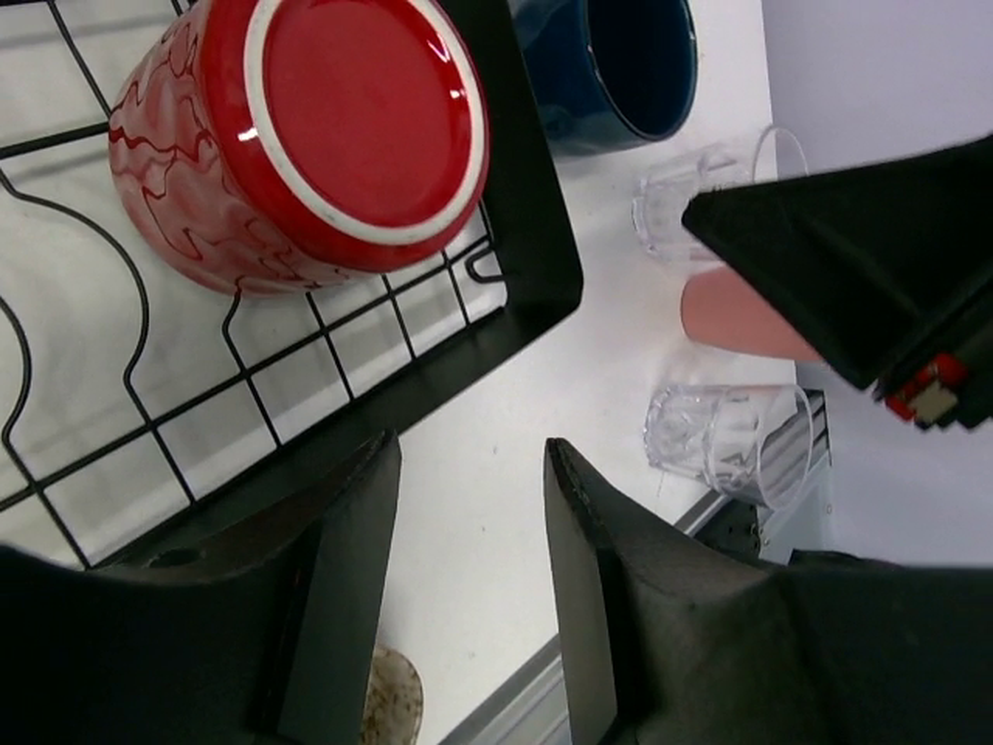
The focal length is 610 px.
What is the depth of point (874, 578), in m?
0.032
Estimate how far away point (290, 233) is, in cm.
14.5
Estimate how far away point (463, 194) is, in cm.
17.2
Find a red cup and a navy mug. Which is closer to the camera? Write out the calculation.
Red cup: at (301, 140), depth ≈ 14.1 cm
Navy mug: at (612, 62), depth ≈ 32.6 cm
Depths: 14.1 < 32.6
Answer: red cup
